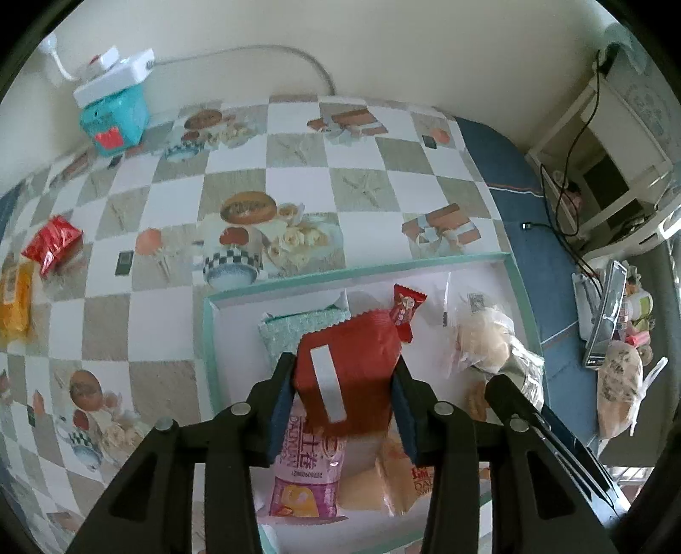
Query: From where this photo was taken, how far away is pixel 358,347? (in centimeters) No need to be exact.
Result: 11 cm.
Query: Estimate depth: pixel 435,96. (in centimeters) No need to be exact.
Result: About 31 cm.
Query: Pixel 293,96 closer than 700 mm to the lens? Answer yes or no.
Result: Yes
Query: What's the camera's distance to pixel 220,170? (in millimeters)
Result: Pixel 220,170 sits about 228 mm away.
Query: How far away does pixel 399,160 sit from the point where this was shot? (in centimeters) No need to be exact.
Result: That's 28 cm.
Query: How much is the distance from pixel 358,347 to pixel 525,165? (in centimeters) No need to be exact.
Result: They're about 49 cm apart.
